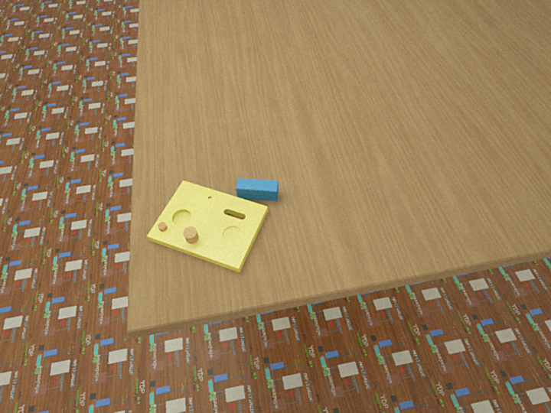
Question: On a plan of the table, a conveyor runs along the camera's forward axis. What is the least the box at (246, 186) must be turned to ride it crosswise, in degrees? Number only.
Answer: 6

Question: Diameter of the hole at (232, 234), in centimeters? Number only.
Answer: 3

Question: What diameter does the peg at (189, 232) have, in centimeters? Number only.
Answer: 2

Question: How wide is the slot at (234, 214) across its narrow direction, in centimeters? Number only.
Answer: 1

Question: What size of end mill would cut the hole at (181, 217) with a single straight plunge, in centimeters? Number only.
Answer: 3

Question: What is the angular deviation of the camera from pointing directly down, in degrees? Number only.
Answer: 33

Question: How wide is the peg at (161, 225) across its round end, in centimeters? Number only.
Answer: 1

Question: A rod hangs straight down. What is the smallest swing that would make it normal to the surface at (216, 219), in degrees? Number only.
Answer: 0

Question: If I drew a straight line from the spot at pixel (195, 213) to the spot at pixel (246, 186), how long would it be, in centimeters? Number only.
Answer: 8

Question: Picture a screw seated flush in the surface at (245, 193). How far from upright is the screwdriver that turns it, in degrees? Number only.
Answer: 89

